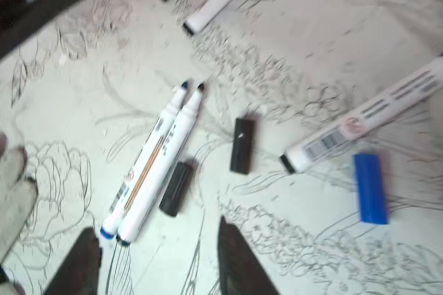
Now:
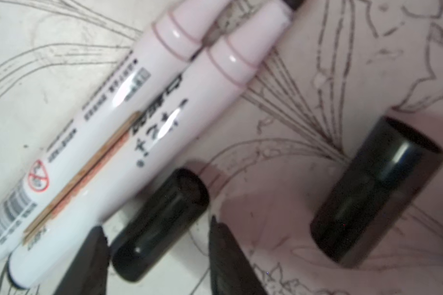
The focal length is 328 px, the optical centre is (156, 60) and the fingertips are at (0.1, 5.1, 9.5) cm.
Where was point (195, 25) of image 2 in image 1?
[175, 103]
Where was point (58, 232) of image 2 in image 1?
[137, 204]
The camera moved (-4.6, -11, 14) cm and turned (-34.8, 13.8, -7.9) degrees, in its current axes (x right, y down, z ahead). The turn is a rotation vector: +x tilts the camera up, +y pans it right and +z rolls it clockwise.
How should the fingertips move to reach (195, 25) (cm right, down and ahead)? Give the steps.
Same point in image 1: (175, 103)
Lens distortion: small, but non-square pixels can throw off triangulation
Depth by eye ≈ 7.7 cm
Right of the camera = (x - centre x) * depth / focal length = (195 - 156) * 7.7 / 328 = 0.9 cm
Down from the camera = (y - centre y) * depth / focal length = (25 - 60) * 7.7 / 328 = -0.8 cm
Offset = (right, down, depth) - fingertips = (0.9, -0.8, 7.7) - (0.1, 5.1, 9.5) = (0.8, -5.9, -1.8) cm
Is that point where the fingertips would close? no
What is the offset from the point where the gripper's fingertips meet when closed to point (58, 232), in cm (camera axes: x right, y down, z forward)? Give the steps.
Same point in image 1: (137, 204)
Lens distortion: small
Corrected for the turn = (137, 204) rotated by (34.8, -13.8, 7.9) degrees = (51, -13)
Disparity in y = -13 - 232 = -245 px
Pixels from centre = -13 - 60 = -73 px
Depth = (focal length * move down - pixels from centre * move ahead) / disparity = (328 * (-11) - (-73) * 14) / (-245) = (-3608 - (-1022)) / (-245) = -2586 / (-245) = 10.6 cm
Right of the camera ≈ -3.2 cm
Down from the camera ≈ 5.2 cm
Offset = (right, down, depth) - fingertips = (-3.2, 5.2, 10.6) - (0.1, 5.1, 9.5) = (-3.3, 0.1, 1.1) cm
Is that point where the fingertips would close? maybe
